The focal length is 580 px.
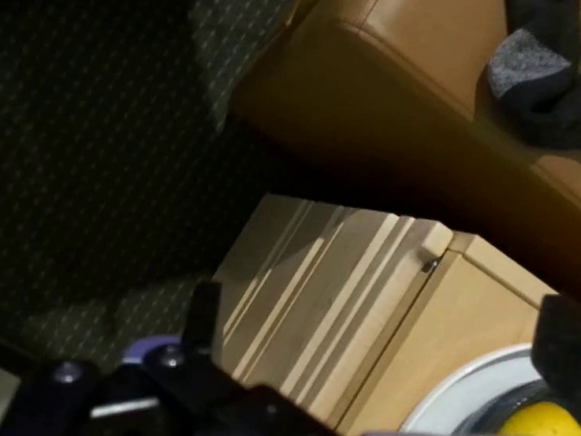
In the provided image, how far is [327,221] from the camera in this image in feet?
2.212

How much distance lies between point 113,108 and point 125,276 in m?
0.317

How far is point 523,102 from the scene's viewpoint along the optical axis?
45.0 centimetres

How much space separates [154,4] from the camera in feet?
3.564

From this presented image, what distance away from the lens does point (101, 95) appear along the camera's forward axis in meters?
1.074

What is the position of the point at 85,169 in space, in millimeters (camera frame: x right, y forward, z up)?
(-381, 1075, 89)

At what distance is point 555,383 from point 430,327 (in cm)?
27.8

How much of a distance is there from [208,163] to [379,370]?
764mm

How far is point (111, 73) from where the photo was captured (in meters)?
1.077

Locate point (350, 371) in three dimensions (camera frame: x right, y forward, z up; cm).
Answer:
(4.7, 45.6, -12.2)

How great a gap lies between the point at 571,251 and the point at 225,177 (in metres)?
0.693

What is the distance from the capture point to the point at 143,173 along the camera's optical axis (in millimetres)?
1099

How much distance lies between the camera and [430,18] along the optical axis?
1.479ft

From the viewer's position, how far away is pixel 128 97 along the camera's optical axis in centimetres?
108.6

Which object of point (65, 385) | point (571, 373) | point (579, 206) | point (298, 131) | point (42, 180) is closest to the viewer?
point (65, 385)

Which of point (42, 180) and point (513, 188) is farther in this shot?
point (42, 180)

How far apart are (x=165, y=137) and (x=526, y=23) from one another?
0.772 metres

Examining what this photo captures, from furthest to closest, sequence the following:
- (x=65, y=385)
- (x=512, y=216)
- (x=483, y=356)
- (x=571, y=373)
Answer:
1. (x=512, y=216)
2. (x=483, y=356)
3. (x=571, y=373)
4. (x=65, y=385)

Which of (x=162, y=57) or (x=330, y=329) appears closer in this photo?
(x=330, y=329)

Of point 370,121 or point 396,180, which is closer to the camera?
point 370,121

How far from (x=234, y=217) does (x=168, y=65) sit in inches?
12.29

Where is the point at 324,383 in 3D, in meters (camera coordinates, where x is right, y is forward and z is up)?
(0.027, 0.458, -0.133)

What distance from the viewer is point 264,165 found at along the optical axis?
1.150m
